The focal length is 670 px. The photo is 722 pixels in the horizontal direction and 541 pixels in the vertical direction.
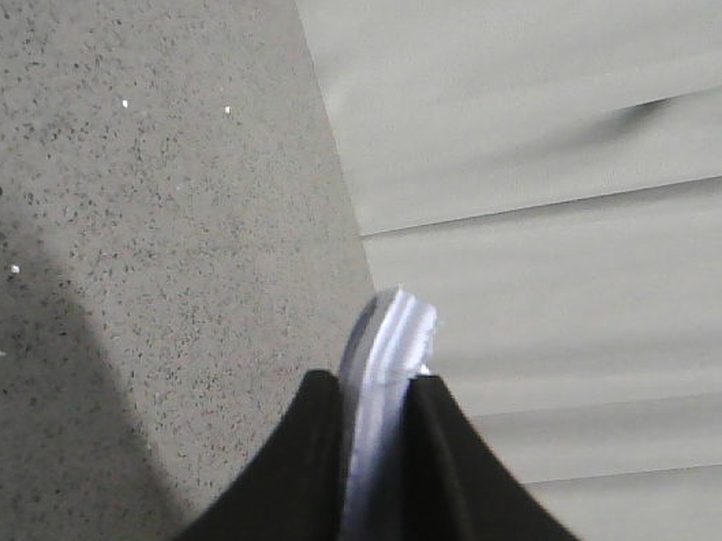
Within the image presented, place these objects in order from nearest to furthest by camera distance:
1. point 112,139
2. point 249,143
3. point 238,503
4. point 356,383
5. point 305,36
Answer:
point 238,503 < point 356,383 < point 112,139 < point 249,143 < point 305,36

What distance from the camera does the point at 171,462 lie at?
0.298 m

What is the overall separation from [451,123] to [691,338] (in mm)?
334

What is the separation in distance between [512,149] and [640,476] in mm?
455

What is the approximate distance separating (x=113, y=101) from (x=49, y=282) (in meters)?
0.086

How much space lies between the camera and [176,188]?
0.321 meters

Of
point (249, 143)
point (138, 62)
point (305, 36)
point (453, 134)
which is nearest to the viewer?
point (138, 62)

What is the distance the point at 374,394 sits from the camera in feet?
0.346

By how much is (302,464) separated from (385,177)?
533mm

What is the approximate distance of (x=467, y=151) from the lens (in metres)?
0.581

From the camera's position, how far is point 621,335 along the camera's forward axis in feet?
2.242

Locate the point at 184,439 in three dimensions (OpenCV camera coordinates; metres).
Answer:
(-0.079, 0.075, 0.309)

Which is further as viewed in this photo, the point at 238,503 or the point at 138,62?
the point at 138,62

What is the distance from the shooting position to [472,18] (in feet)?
1.693

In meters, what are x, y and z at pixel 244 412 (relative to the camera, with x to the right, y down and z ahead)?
(-0.062, 0.076, 0.369)

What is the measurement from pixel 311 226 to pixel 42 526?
1.004 feet

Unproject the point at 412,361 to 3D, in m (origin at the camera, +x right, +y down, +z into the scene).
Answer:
(0.009, 0.015, 0.111)

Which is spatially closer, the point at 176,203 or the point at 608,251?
the point at 176,203

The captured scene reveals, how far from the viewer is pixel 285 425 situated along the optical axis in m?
0.094

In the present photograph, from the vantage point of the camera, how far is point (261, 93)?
16.95 inches

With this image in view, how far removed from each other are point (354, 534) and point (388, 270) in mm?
561

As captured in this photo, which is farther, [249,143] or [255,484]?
[249,143]

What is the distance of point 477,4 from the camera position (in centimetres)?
51.1
